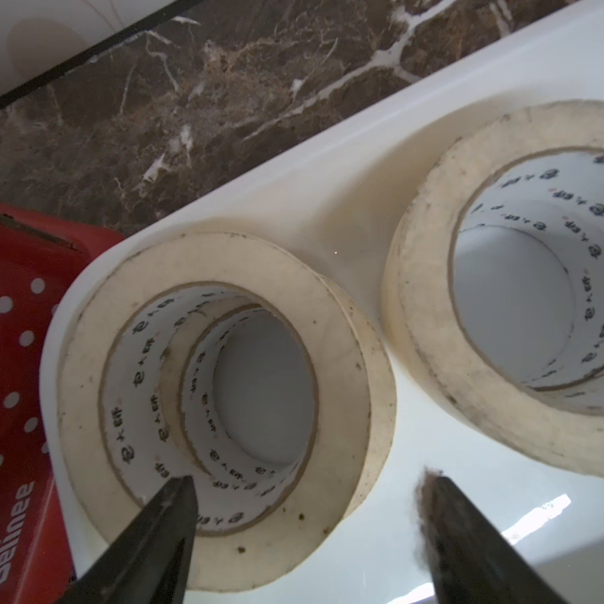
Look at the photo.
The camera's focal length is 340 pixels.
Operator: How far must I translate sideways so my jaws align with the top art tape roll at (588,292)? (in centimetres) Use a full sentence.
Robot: To be in line with the top art tape roll at (588,292), the fingertips should slide 13.1cm right.
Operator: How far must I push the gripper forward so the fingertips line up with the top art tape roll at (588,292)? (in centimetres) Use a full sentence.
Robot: The remaining forward travel before the fingers are even with the top art tape roll at (588,292) is 8.1cm.
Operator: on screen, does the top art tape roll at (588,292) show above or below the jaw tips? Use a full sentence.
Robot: The top art tape roll at (588,292) appears above the jaw tips in the photo.
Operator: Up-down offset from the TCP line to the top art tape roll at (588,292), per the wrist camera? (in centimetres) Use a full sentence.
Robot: In the gripper's frame, the top art tape roll at (588,292) sits relative to its pointing line, up or down, at 2.0cm up.
